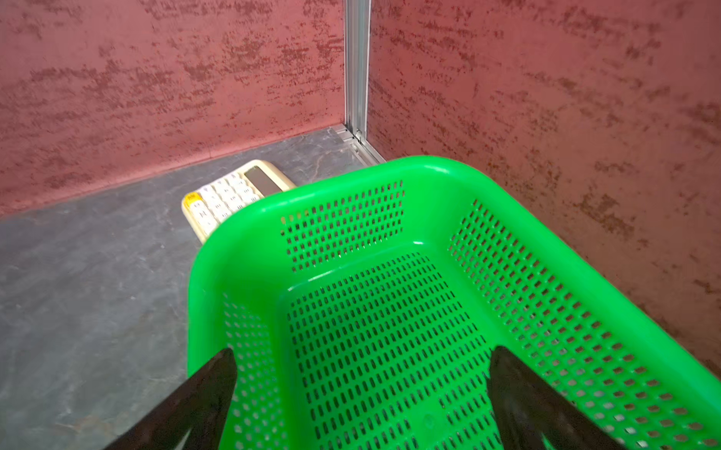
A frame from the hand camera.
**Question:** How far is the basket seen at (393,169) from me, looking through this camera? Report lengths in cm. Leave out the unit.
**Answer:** 26

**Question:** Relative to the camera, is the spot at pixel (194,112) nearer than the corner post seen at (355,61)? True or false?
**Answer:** True.

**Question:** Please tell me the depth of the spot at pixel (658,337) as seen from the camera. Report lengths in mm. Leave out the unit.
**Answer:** 159

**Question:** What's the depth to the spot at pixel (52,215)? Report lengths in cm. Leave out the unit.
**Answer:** 35

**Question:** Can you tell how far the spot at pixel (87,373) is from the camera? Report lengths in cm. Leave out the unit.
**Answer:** 23

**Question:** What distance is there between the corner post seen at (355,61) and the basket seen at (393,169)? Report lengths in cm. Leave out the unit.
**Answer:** 29

